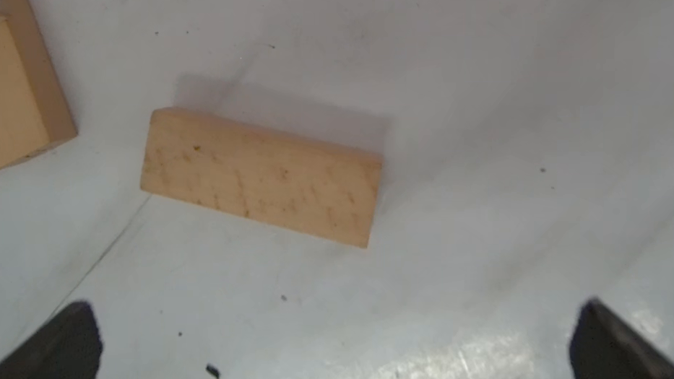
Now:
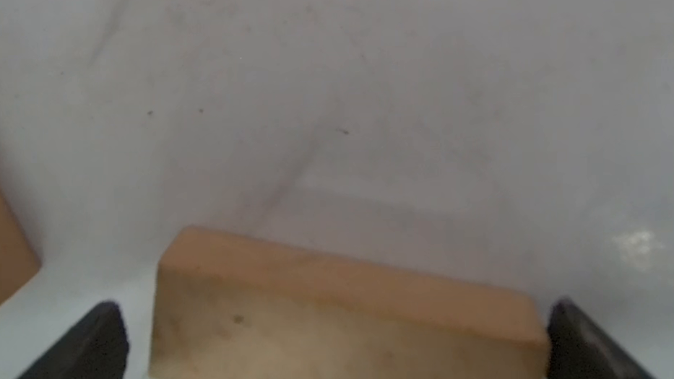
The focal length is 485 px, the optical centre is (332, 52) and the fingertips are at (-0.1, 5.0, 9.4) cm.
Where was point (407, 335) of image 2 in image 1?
[296, 158]
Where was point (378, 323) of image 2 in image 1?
[279, 150]
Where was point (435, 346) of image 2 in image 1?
[312, 165]
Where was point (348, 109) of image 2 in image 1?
[275, 32]
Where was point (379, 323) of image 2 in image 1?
[280, 149]
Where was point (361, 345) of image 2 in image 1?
[269, 165]
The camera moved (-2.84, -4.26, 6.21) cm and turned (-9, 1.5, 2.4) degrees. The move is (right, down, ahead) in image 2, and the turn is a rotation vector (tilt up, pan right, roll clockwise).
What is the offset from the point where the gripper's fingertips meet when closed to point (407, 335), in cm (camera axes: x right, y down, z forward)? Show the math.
Match in image 1: (296, 158)
Lens distortion: small
With the camera's turn undone = (296, 158) rotated by (9, -1.5, -2.4) degrees = (287, 82)
Disparity in y = 82 - 335 = -253 px
Pixels from centre = 82 - 52 = 30 px
Depth = (focal length * move down - pixels from centre * move ahead) / disparity = (485 * (-4.26) - 30 * 6.21) / (-253) = (-2066.1 - 186.3) / (-253) = -2252.4 / (-253) = 8.9 cm
Right of the camera: about 1.4 cm
Down from the camera: about 4.9 cm
From the fingertips = (right, down, depth) - fingertips = (1.4, 4.9, 8.9) - (-0.1, 5.0, 9.4) = (1.5, -0.1, -0.5) cm
Between the fingers? yes
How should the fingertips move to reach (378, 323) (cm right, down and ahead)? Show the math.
Match in image 1: (279, 150)
Lens distortion: small
With the camera's turn undone = (279, 150) rotated by (9, -1.5, -2.4) degrees = (270, 75)
Disparity in y = 75 - 323 = -248 px
Pixels from centre = 75 - 52 = 23 px
Depth = (focal length * move down - pixels from centre * move ahead) / disparity = (485 * (-4.26) - 23 * 6.21) / (-248) = (-2066.1 - 142.83) / (-248) = -2208.93 / (-248) = 8.9 cm
Right of the camera: about 0.9 cm
Down from the camera: about 4.7 cm
From the fingertips = (right, down, depth) - fingertips = (0.9, 4.7, 8.9) - (-0.1, 5.0, 9.4) = (1.0, -0.3, -0.5) cm
Between the fingers? yes
